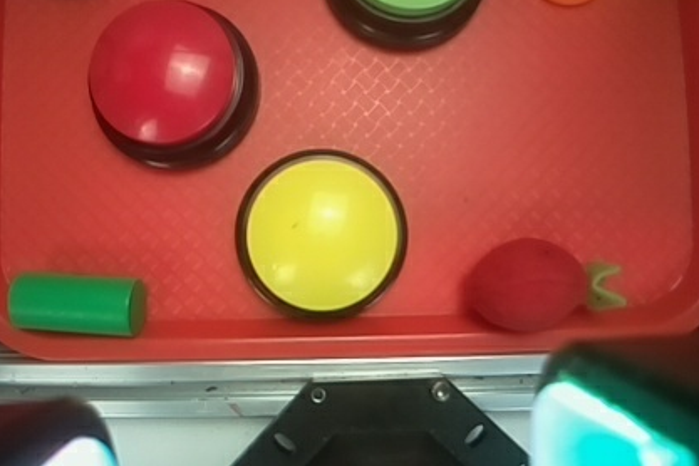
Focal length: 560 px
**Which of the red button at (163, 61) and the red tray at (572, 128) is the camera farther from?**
That's the red tray.

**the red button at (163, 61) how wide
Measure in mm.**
It measures about 71 mm.

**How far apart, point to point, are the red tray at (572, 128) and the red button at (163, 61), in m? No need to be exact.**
It comes to 0.21 m.

